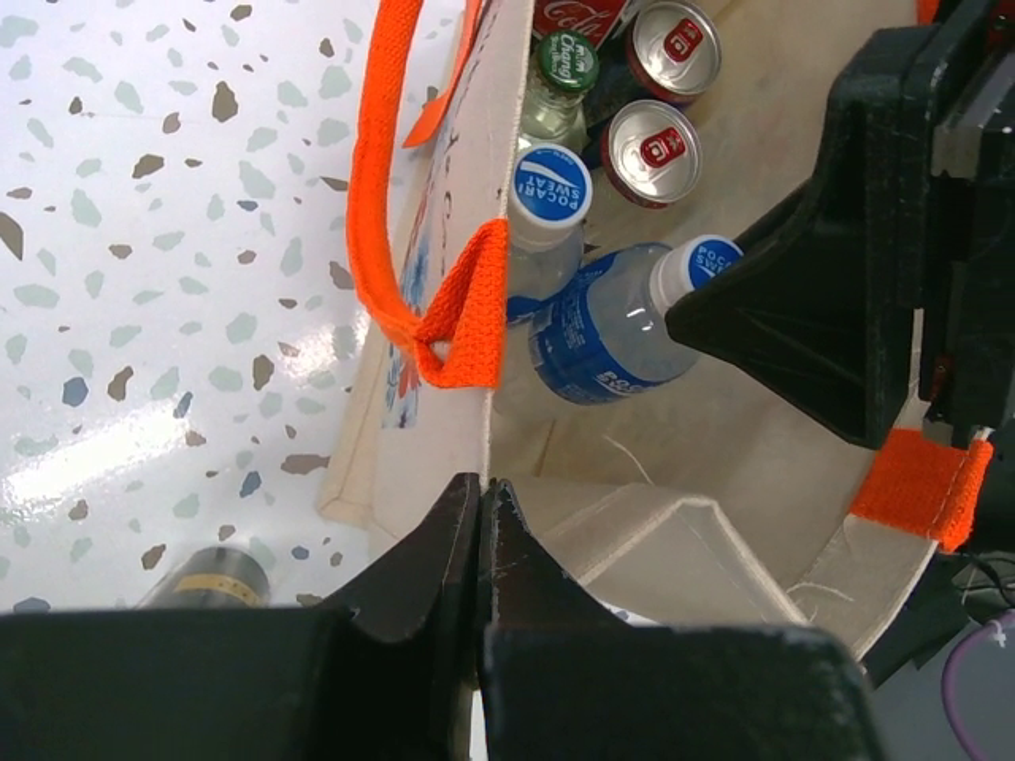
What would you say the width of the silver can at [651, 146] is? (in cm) 5.1 cm or so.
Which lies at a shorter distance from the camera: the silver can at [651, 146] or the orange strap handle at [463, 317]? The orange strap handle is nearer.
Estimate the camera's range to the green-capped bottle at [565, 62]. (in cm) The depth is 25.2 cm.
